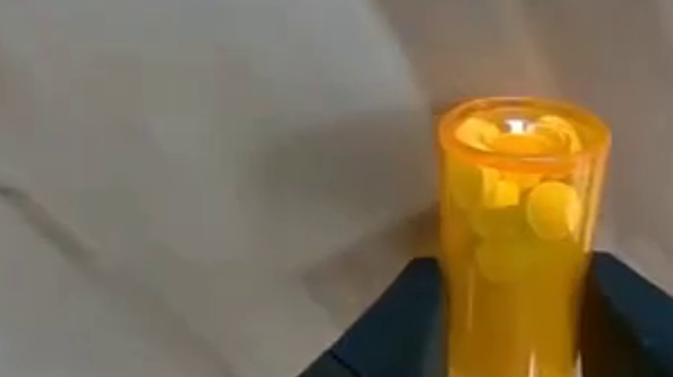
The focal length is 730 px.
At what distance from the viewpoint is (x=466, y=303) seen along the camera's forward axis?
0.318 feet

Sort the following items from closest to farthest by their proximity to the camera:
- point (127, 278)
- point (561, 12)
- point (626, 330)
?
point (626, 330) → point (561, 12) → point (127, 278)

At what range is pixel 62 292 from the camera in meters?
0.12

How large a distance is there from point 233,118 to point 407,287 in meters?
0.04

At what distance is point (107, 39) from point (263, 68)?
2.0cm

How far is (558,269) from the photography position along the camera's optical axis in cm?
9.2

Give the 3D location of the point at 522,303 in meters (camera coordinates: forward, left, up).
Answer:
(0.093, -0.024, -0.015)

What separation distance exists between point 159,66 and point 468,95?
4.3cm

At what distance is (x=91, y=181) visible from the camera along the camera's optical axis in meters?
0.11

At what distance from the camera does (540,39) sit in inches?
3.97

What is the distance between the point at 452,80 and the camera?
0.340 ft

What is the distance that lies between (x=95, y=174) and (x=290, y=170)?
0.03 metres

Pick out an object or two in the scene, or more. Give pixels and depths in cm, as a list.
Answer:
- orange vial (516, 308): 9.4 cm

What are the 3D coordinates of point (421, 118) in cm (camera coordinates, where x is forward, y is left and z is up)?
(10.7, -1.3, 1.0)

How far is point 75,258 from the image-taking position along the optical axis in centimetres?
11.7

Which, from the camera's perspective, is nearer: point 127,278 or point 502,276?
point 502,276

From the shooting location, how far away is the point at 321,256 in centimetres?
11.8

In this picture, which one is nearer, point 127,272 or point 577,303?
point 577,303
